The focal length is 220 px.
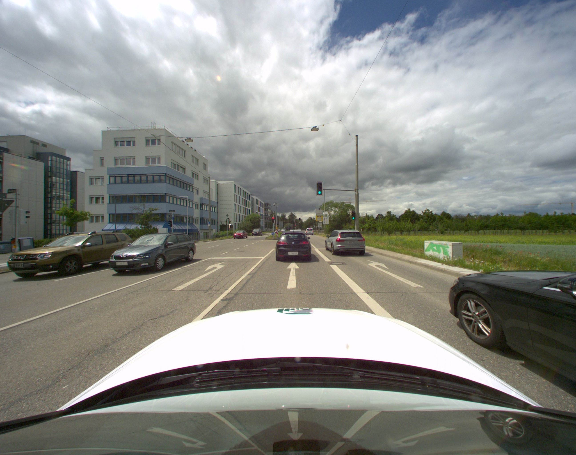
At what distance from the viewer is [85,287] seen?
5.95 m

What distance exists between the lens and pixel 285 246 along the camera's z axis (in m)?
9.84

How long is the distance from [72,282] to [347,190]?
2023cm

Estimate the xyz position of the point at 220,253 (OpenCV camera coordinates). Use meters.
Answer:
(-4.58, 1.75, 13.80)

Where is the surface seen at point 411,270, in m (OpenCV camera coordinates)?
(4.22, 1.53, 7.59)

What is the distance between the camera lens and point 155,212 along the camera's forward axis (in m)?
39.9

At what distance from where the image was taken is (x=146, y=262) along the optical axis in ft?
27.1

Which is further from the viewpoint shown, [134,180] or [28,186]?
[28,186]

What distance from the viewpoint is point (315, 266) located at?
8.82m

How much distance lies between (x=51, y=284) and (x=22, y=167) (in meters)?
60.7

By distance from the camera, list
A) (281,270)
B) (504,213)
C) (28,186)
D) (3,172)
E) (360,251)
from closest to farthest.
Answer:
(281,270) → (360,251) → (3,172) → (28,186) → (504,213)

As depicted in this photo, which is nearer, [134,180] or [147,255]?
[147,255]

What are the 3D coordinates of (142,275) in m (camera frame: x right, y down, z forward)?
(-5.24, 1.70, 7.55)

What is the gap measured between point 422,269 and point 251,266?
634cm

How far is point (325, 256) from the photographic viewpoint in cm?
1205

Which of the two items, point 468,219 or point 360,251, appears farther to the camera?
point 468,219

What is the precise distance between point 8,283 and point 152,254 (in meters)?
4.24

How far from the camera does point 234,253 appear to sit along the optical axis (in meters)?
14.0

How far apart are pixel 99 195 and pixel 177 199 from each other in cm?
1389

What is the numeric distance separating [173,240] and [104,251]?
2.79 meters

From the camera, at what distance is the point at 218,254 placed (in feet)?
44.2

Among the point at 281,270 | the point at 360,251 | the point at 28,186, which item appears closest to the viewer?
the point at 281,270

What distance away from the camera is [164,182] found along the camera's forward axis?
131 feet
